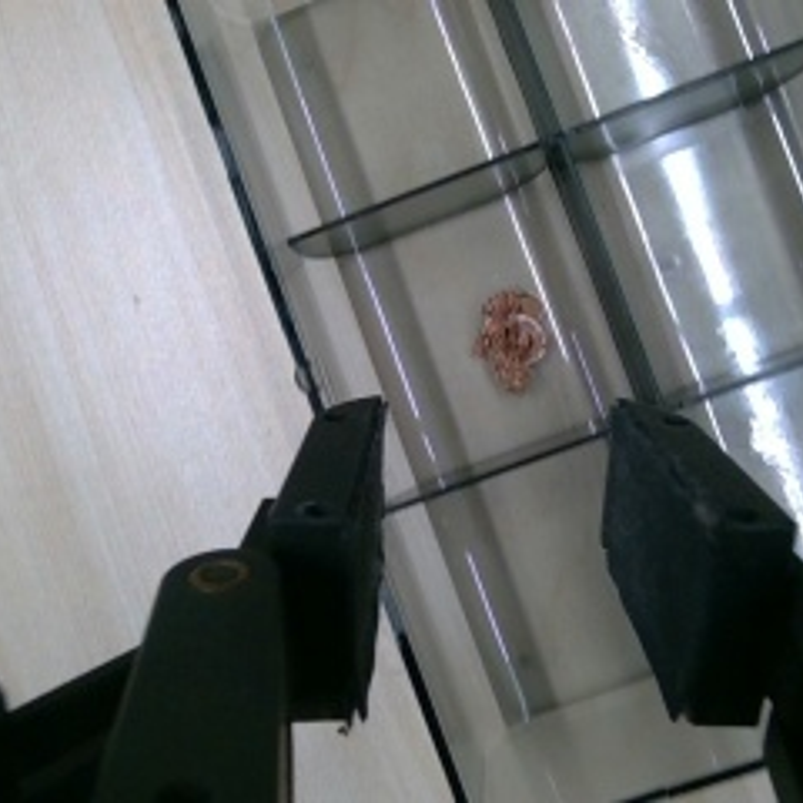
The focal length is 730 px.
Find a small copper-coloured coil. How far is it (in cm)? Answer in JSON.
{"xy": [513, 339], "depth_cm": 17.1}
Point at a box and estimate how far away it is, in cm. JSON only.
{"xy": [787, 215], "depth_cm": 16.7}
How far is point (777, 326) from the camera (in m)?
0.167
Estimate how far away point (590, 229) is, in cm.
17.0
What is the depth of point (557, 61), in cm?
17.0
